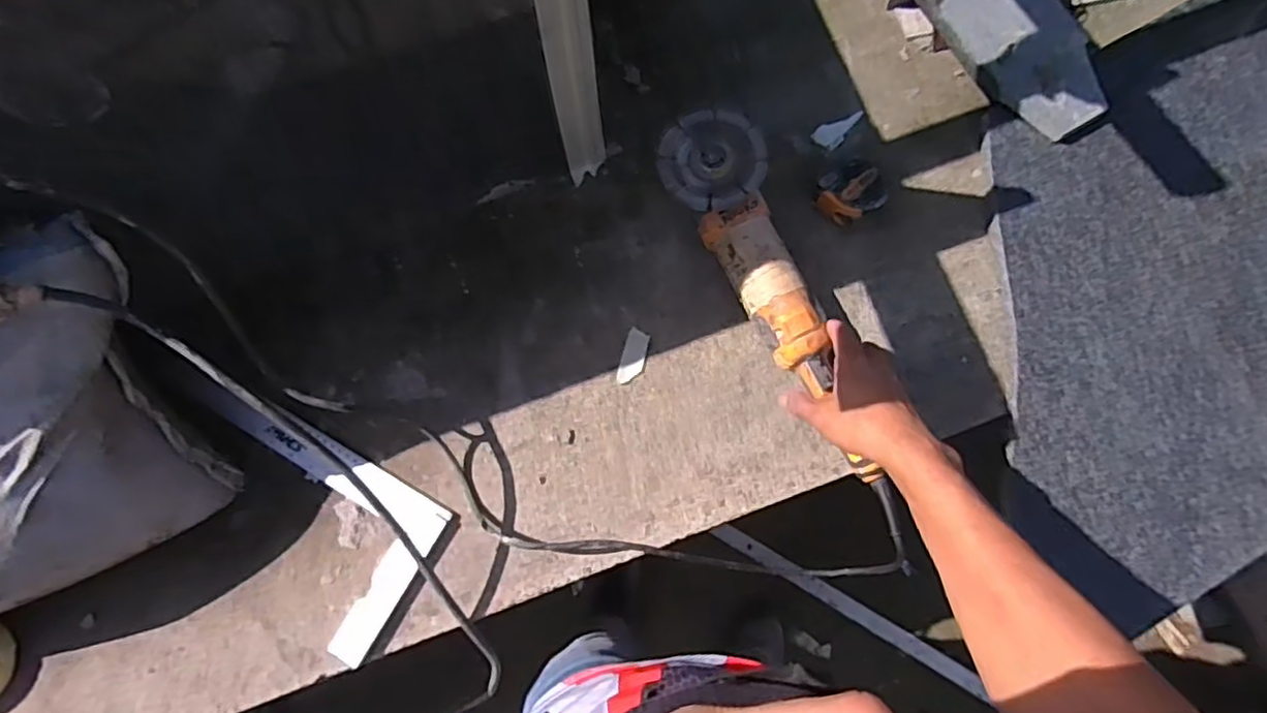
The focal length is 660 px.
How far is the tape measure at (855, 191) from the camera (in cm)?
71.6
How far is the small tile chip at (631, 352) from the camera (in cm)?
70.7
